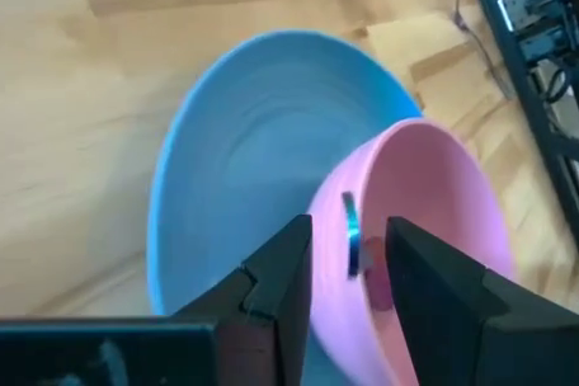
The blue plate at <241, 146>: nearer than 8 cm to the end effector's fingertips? no
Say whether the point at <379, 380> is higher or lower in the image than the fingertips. lower
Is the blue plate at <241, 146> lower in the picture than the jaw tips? no
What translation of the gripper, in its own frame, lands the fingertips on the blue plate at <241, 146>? left by 5.4 cm / down by 2.2 cm / forward by 14.3 cm
